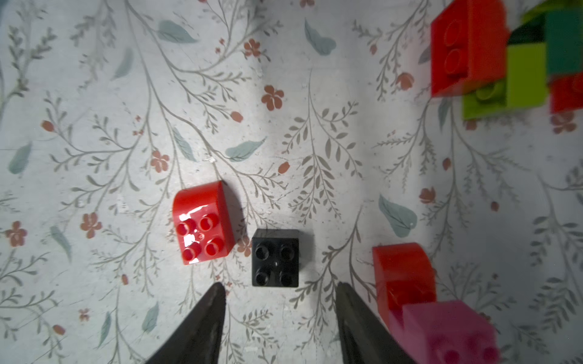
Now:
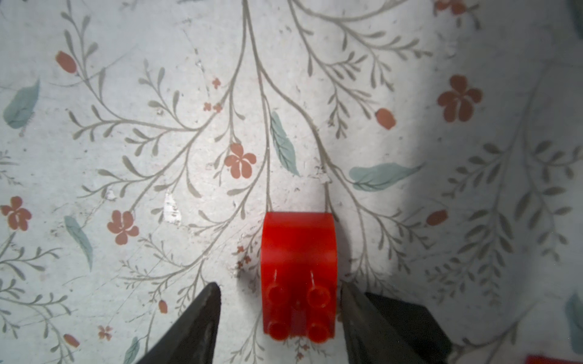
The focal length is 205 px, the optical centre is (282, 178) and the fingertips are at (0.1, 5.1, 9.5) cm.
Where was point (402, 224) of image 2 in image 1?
[265, 176]
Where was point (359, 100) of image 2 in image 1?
[220, 110]
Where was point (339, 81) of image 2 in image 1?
[206, 102]
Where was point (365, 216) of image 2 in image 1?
[242, 177]
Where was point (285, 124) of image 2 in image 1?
[182, 132]
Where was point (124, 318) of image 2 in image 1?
[98, 297]
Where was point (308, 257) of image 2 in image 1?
[199, 204]
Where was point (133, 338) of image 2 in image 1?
[106, 314]
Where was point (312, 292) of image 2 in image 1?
[202, 221]
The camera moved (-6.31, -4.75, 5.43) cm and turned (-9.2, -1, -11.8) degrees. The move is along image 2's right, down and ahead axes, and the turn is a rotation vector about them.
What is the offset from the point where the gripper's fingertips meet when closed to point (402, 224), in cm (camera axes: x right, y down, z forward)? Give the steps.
Same point in image 1: (265, 176)
Lens distortion: small
Corrected for the turn = (265, 176) rotated by (9.2, 1, 11.8) degrees = (273, 140)
Parallax in x = 273 - 402 = -129 px
Pixels from centre = 273 - 282 = -9 px
Depth = (focal length * move right - pixels from centre * move ahead) / parallax = (205 * (-6.31) - (-9) * 5.43) / (-129) = (-1293.55 - (-48.87)) / (-129) = -1244.68 / (-129) = 9.6 cm
Right of the camera ~ 5.6 cm
Down from the camera ~ 2.0 cm
From the fingertips = (right, down, depth) - fingertips = (5.6, 2.0, 9.6) - (0.1, 5.1, 9.5) = (5.5, -3.1, 0.1) cm
Between the fingers? no
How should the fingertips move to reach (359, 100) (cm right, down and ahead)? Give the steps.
Same point in image 1: (220, 110)
Lens distortion: small
Corrected for the turn = (220, 110) rotated by (9.2, 1, 11.8) degrees = (239, 60)
Parallax in x = 239 - 359 = -120 px
Pixels from centre = 239 - 282 = -43 px
Depth = (focal length * move right - pixels from centre * move ahead) / parallax = (205 * (-6.31) - (-43) * 5.43) / (-120) = (-1293.55 - (-233.49)) / (-120) = -1060.06 / (-120) = 8.8 cm
Right of the camera ~ 3.4 cm
Down from the camera ~ -3.1 cm
From the fingertips = (right, down, depth) - fingertips = (3.4, -3.1, 8.8) - (0.1, 5.1, 9.5) = (3.3, -8.2, -0.7) cm
Between the fingers? no
